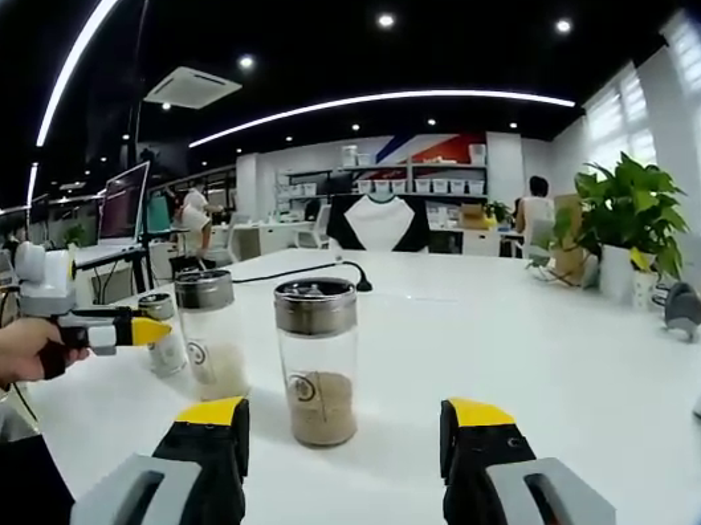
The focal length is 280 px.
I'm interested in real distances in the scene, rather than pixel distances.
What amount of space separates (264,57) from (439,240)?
2.928 meters

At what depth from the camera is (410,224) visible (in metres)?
1.251

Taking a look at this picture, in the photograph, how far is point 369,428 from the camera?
0.198 metres

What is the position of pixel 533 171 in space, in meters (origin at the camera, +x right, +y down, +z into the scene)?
(3.406, -1.734, 4.217)

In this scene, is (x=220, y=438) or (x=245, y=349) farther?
(x=245, y=349)

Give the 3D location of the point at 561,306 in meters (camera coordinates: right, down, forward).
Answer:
(0.432, 0.084, 0.448)

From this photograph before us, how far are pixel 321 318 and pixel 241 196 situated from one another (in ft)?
19.478

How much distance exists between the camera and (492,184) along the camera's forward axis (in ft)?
14.399

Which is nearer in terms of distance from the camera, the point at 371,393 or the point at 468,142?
the point at 371,393

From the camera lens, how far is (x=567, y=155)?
10.985ft

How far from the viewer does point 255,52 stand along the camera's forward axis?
90.57 inches

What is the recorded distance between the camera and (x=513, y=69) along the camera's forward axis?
8.069 feet

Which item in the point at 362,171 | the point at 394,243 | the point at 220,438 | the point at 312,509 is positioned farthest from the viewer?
the point at 362,171

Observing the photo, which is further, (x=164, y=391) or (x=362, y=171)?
(x=362, y=171)

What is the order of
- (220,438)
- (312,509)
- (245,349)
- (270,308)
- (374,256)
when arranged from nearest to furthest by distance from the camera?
(220,438), (312,509), (245,349), (270,308), (374,256)

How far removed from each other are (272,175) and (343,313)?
19.653 ft

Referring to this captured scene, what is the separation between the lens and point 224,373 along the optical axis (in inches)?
8.39

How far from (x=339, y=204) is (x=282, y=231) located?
8.176 ft

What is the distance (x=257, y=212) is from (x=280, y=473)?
5971mm

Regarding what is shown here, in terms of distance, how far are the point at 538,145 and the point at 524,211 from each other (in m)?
3.226

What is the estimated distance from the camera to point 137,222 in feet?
1.973

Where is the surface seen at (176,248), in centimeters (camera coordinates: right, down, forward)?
(-153.5, -14.1, 214.1)

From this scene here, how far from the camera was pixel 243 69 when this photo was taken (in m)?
2.433
